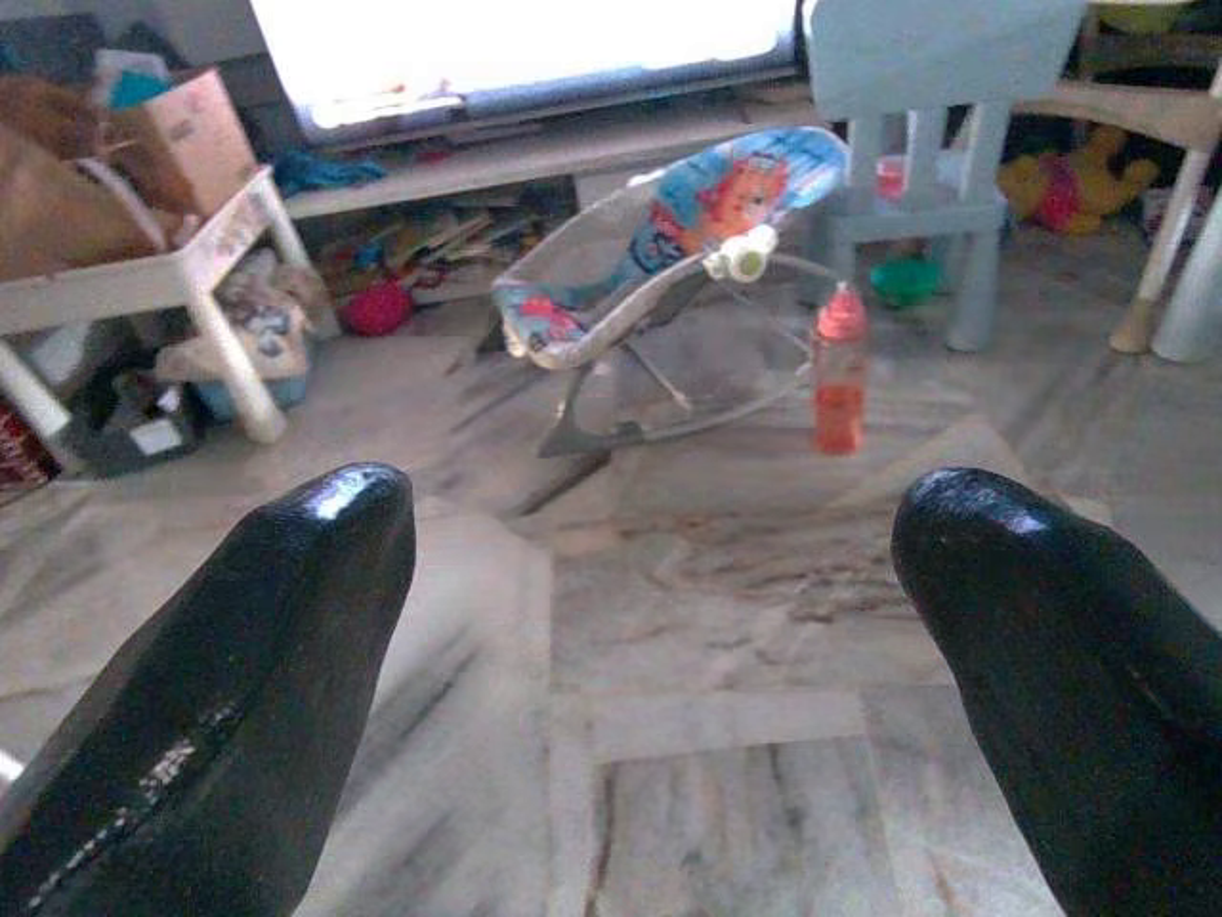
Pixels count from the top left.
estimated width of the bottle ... 8 cm
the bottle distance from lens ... 116 cm
